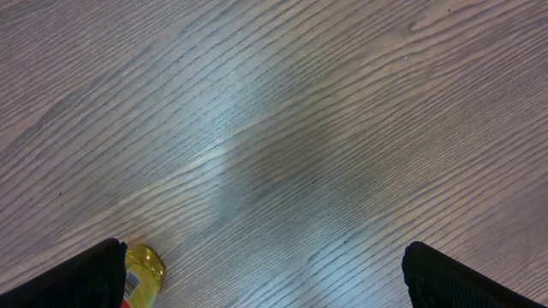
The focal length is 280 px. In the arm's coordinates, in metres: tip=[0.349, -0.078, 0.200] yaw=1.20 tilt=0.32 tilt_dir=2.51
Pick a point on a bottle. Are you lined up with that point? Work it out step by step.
Bottle: at (145, 269)
Spot straight below the gripper: (255, 161)
Error right in the picture ~ -0.110 m
Error up in the picture ~ -0.106 m
Picture right, in the arm's axes = (cos(yaw), sin(yaw)) = (cos(1.20), sin(1.20)) = (0.362, 0.932)
Picture up, in the arm's axes = (-sin(yaw), cos(yaw)) = (-0.932, 0.362)
Move = error right * picture right + error up * picture up = -0.110 * (0.362, 0.932) + (-0.106) * (-0.932, 0.362) = (0.059, -0.141) m
Goal = tip + move = (0.349, -0.078) + (0.059, -0.141) = (0.408, -0.219) m
Length of the move = sqrt(0.059**2 + (-0.141)**2) = 0.153 m
Lined up (within 0.02 m)? 0.153 >= 0.02, so no
